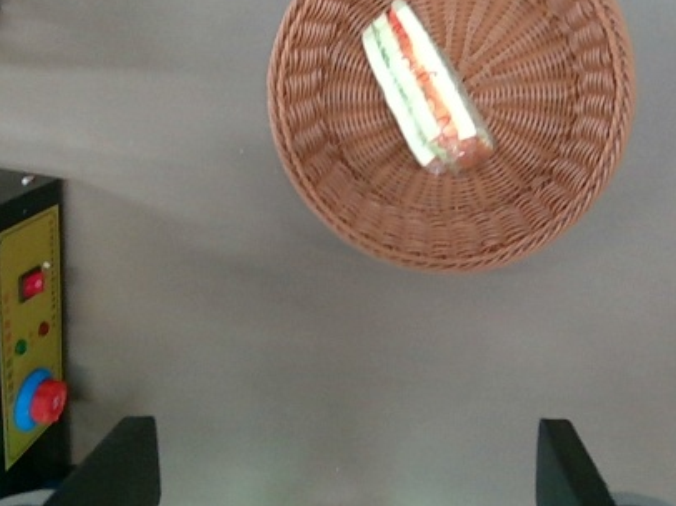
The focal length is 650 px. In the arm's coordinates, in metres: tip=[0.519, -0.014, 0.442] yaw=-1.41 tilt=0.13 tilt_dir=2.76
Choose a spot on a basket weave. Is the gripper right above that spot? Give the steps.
Basket weave: pixel (516, 5)
Spot straight below the gripper: (416, 145)
Gap right in the picture ≈ 0.084 m
Gap up in the picture ≈ 0.119 m
Picture right, in the arm's axes = (cos(yaw), sin(yaw)) = (cos(-1.41), sin(-1.41)) = (0.160, -0.987)
Picture up, in the arm's axes = (-sin(yaw), cos(yaw)) = (0.987, 0.160)
Move = gap right * picture right + gap up * picture up = 0.084 * (0.160, -0.987) + 0.119 * (0.987, 0.160) = (0.131, -0.064) m
New position = tip + move = (0.519, -0.014) + (0.131, -0.064) = (0.650, -0.078) m
Distance to move = sqrt(0.131^2 + (-0.064)^2) = 0.146 m
Lined up (within 0.02 m)? 0.146 >= 0.02, so no
